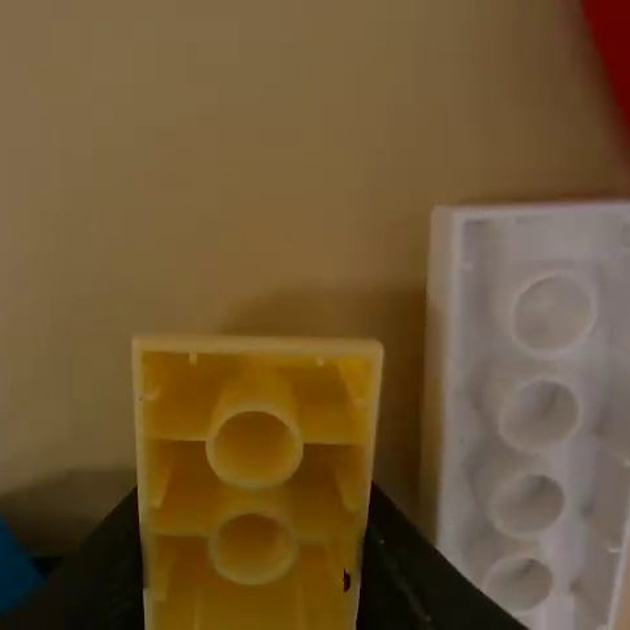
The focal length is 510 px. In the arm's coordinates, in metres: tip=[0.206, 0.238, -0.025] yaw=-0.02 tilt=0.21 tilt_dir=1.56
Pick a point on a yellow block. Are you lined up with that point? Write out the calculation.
Yellow block: pixel (255, 490)
Going straight down, the gripper lands at: (252, 505)
Error right in the image ≈ 0.000 m
Error up in the image ≈ 0.015 m
Image right, in the arm's axes = (cos(yaw), sin(yaw)) = (cos(-0.02), sin(-0.02)) = (1.000, -0.020)
Image up, in the arm's axes = (-sin(yaw), cos(yaw)) = (0.020, 1.000)
Move = error right × image right + error up × image up = 0.000 × (1.000, -0.020) + 0.015 × (0.020, 1.000) = (0.000, 0.015) m
Goal = tip + move = (0.206, 0.238) + (0.000, 0.015) = (0.206, 0.253) m
Length of the move = √(0.000² + 0.015²) = 0.015 m
Lined up (within 0.02 m)? 0.015 < 0.02, so yes
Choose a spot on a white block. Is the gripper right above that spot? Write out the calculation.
White block: pixel (534, 425)
Going straight down, the gripper lands at: (252, 505)
Error right in the image ≈ 0.047 m
Error up in the image ≈ 0.019 m
Image right, in the arm's axes = (cos(yaw), sin(yaw)) = (cos(-0.02), sin(-0.02)) = (1.000, -0.020)
Image up, in the arm's axes = (-sin(yaw), cos(yaw)) = (0.020, 1.000)
Move = error right × image right + error up × image up = 0.047 × (1.000, -0.020) + 0.019 × (0.020, 1.000) = (0.047, 0.018) m
Goal = tip + move = (0.206, 0.238) + (0.047, 0.018) = (0.253, 0.256) m
Length of the move = √(0.047² + 0.018²) = 0.050 m
Lined up (within 0.02 m)? 0.050 ≥ 0.02, so no
